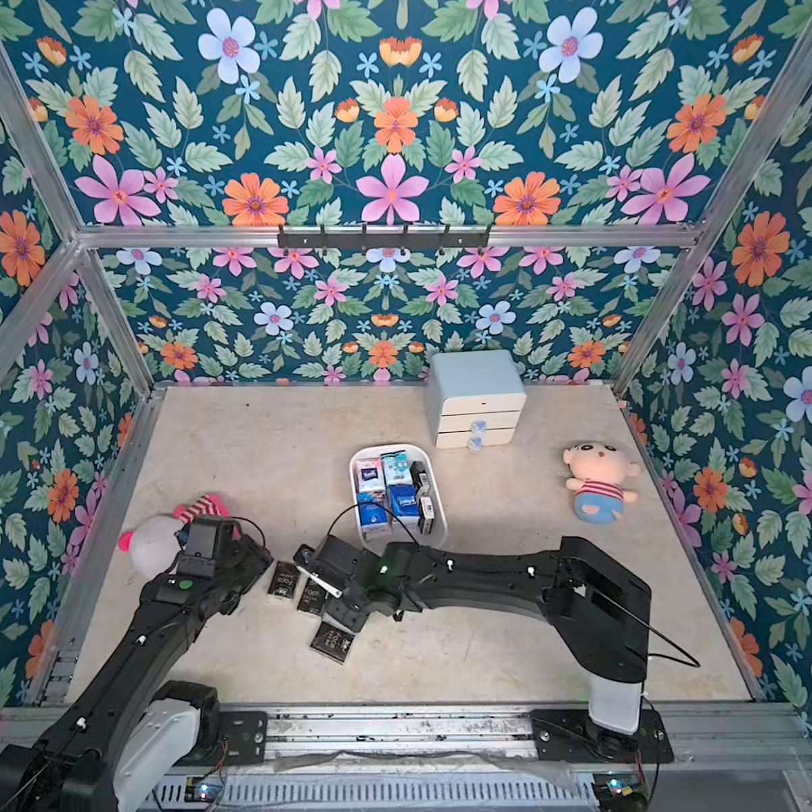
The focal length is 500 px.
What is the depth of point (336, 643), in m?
0.823
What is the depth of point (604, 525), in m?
0.970
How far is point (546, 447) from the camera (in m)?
1.113
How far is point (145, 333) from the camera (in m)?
1.148
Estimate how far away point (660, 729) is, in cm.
75.6
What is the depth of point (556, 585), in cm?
49.1
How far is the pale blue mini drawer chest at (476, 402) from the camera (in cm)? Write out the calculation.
Opposite edges: (474, 353), (479, 450)
Real span ~ 21.0 cm
Span in the image = sqrt((479 - 474)**2 + (450 - 353)**2) = 97 px
Depth = focal length * real span / span in the image = 500 * 21.0 / 97 = 108.2 cm
